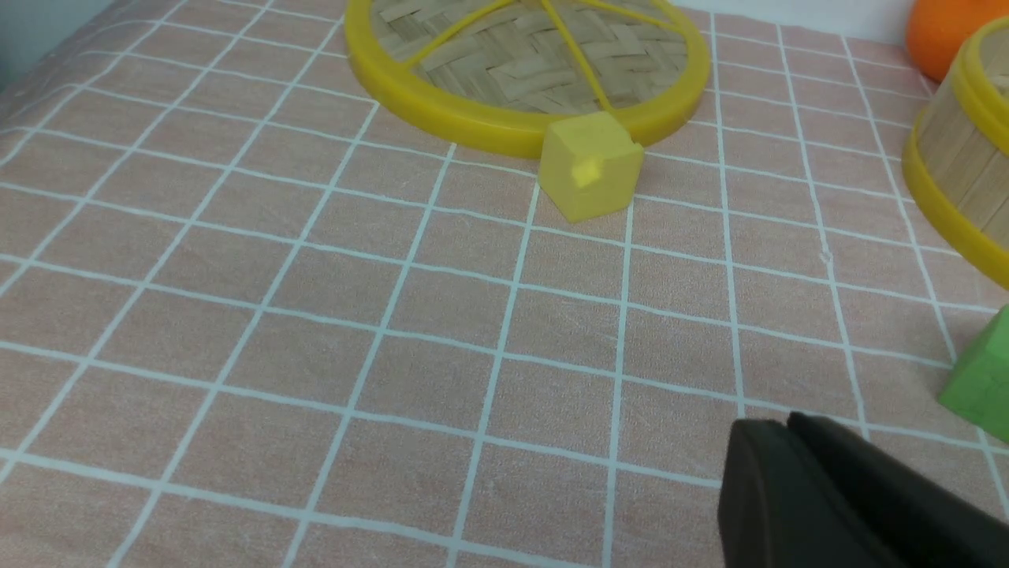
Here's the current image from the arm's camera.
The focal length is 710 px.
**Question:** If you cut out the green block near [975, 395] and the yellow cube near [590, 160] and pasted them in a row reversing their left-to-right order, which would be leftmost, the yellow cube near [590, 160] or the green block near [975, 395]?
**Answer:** the green block

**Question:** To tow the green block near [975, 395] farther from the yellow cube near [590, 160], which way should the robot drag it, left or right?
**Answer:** right

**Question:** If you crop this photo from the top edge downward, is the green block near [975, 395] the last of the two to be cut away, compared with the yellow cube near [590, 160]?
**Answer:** yes

